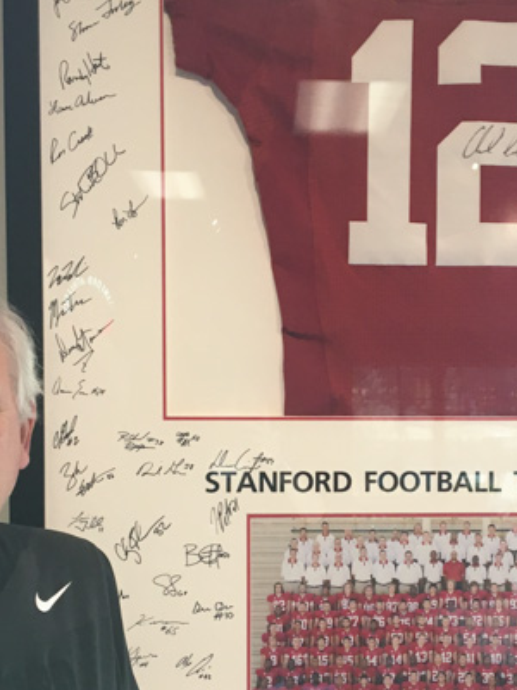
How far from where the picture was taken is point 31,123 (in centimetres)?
145

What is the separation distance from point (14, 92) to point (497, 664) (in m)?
0.97

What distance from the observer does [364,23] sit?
146 centimetres

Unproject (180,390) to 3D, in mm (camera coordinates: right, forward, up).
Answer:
(-101, 1439, -61)

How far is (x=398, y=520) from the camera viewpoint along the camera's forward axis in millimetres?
1425

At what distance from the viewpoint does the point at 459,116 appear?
146 cm

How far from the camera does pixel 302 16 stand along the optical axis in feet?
4.79

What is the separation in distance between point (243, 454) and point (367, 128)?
45 centimetres

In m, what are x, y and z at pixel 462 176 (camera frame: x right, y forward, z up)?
(0.27, 1.46, 0.22)

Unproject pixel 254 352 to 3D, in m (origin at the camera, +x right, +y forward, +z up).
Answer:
(0.00, 1.44, -0.01)

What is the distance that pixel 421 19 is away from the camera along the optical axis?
1.47 m

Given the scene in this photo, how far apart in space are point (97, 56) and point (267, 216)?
30cm

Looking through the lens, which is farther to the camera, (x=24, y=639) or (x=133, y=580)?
(x=133, y=580)

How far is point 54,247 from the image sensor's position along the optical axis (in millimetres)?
1444

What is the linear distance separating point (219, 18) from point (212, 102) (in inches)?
4.1

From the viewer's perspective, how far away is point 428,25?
57.7 inches

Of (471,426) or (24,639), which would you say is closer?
(24,639)

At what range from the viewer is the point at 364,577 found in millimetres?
1420

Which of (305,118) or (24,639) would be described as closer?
(24,639)

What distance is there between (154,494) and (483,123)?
0.65m

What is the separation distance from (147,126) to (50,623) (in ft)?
2.13
